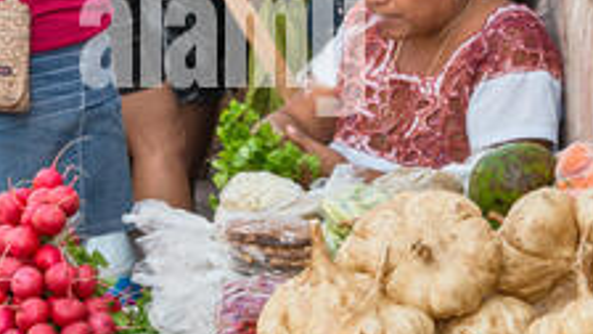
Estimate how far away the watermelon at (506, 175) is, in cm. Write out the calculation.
Edges: (471, 199), (550, 148)
True size: about 16.6 cm
Size in pixels = sqrt((550 - 471)^2 + (199 - 148)^2) = 94 px
Focal length: about 1820 px
Distance = focal length * true size / size in pixels = 1820 * 16.6 / 94 = 321.4 cm
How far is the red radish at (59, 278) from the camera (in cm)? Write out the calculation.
Edges: (62, 260), (62, 296)
True size: about 7.2 cm
Size in pixels = 296 - 260 = 36 px
Distance = focal length * true size / size in pixels = 1820 * 7.2 / 36 = 364.0 cm
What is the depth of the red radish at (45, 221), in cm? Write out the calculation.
Edges: (35, 232), (61, 208)
True size: about 7.0 cm
Size in pixels = sqrt((61 - 35)^2 + (232 - 208)^2) = 35 px
Distance = focal length * true size / size in pixels = 1820 * 7.0 / 35 = 364.0 cm
